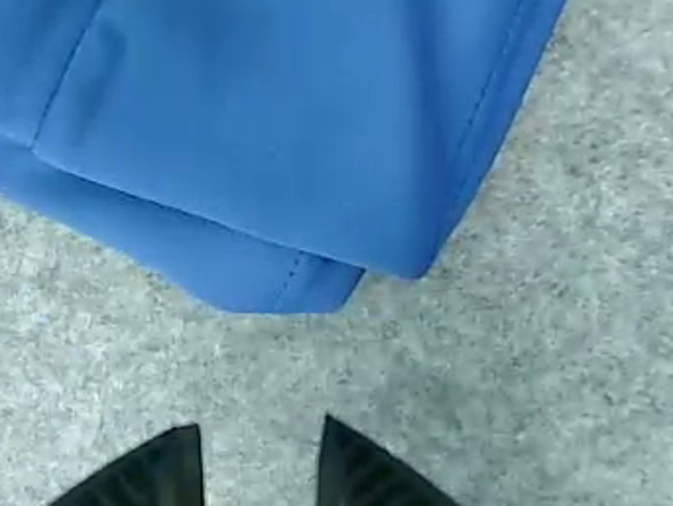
From the lens, the spot at <437, 481> is about 216 mm away.
The distance from the camera to the spot at <494, 136> is 197 mm.
The depth at the spot at <246, 276> is 199 mm.
The spot at <489, 178> is at a depth of 200 mm.
From where the picture was taken, the spot at <522, 231> is about 204 mm away.
The distance separating the spot at <437, 481> and the spot at <494, 136> is roughly 83 mm.
The camera is separated from the spot at <158, 99> by 185 mm.
The spot at <209, 52> lies at roughly 185 mm from the camera.
